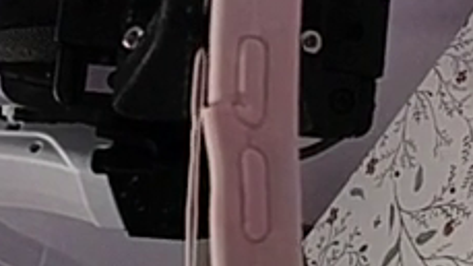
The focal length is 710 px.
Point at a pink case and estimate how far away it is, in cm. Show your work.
Location: (250, 118)
Edge pixels: (209, 97), (296, 98)
Size in pixels = √((296 − 209)² + (98 − 97)²) = 87 px
True size ≈ 1.1 cm
Depth = focal length × true size ÷ size in pixels = 710 × 1.1 ÷ 87 = 9.0 cm
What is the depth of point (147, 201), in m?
0.322
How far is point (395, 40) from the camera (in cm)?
68.6
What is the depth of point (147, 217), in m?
0.328
